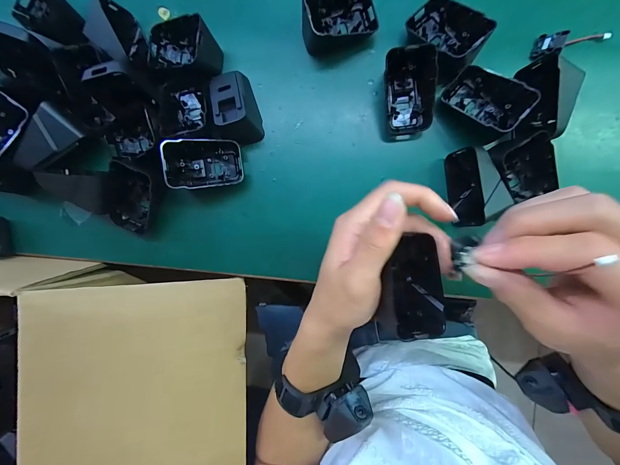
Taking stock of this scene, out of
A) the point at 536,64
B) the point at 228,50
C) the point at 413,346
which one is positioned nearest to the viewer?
the point at 536,64

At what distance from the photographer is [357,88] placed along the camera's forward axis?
28.6cm

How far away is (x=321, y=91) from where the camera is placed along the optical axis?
0.287m

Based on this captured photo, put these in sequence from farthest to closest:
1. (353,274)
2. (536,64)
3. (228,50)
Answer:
(228,50)
(536,64)
(353,274)

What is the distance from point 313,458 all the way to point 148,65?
1.451 feet

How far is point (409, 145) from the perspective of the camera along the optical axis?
290 millimetres

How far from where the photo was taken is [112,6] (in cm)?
27.2

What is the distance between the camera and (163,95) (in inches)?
10.89

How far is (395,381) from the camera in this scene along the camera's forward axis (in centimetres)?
33.8

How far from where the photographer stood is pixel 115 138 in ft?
0.957

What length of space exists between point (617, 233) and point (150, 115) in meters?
0.327

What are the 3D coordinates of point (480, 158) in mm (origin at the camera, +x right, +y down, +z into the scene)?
(143, -62, 243)

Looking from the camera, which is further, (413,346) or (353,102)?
(413,346)

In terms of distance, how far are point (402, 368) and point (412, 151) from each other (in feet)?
0.829

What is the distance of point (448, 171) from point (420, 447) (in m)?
0.254

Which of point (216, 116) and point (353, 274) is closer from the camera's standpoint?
point (353, 274)

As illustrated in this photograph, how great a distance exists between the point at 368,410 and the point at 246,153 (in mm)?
261

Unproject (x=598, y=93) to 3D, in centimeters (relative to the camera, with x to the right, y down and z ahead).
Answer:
(27.0, -13.0, 27.1)

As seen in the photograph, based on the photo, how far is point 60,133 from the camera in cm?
26.8

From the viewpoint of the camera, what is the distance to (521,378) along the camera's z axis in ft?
0.835

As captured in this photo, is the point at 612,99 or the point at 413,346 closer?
the point at 612,99

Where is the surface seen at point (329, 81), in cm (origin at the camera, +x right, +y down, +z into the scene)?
(1.9, -15.0, 28.6)

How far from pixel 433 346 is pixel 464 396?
0.223 ft
